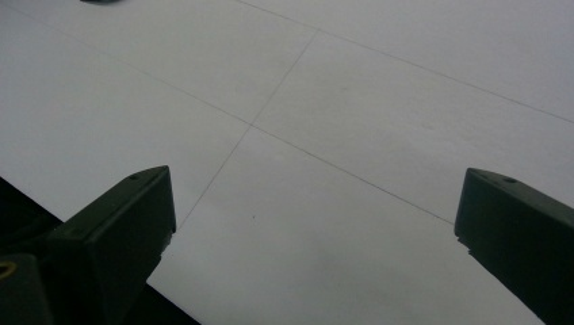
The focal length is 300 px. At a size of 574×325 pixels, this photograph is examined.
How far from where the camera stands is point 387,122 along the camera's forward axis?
18.7 centimetres

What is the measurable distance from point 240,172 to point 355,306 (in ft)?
0.320

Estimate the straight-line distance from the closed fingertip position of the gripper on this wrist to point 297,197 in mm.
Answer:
62

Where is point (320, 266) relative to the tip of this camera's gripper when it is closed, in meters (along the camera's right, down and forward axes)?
(0.009, 0.049, 0.045)

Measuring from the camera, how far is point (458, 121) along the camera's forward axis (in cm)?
18.4

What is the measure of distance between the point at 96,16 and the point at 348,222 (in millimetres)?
260

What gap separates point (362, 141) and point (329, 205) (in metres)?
0.046

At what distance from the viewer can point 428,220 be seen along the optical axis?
0.532 feet

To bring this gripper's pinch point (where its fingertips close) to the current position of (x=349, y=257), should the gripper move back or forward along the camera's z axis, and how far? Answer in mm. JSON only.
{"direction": "forward", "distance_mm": 45}

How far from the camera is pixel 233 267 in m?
0.160

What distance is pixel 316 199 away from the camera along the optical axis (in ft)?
0.562

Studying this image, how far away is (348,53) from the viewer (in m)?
0.210

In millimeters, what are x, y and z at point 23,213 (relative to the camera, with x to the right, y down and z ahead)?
(-165, 32, 183)

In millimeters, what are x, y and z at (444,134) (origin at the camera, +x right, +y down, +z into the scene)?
(98, -17, 181)

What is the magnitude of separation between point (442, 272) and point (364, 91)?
11.8cm

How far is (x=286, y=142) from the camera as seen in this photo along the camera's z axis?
187mm

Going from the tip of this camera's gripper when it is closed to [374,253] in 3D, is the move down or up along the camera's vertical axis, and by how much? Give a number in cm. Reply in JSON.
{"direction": "down", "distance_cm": 4.3}

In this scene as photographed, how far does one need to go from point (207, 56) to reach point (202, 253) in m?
0.142

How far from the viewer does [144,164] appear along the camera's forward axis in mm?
188

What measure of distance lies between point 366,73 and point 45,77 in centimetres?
23.9

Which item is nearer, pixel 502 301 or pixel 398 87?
pixel 502 301

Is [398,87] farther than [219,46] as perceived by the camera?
No

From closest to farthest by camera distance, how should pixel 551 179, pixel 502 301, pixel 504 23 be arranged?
pixel 502 301 < pixel 551 179 < pixel 504 23

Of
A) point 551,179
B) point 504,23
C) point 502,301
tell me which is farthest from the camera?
point 504,23

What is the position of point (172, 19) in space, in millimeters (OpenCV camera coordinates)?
(-92, -115, 236)

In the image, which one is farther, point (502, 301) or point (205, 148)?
point (205, 148)

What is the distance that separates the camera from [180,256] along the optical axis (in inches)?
6.45
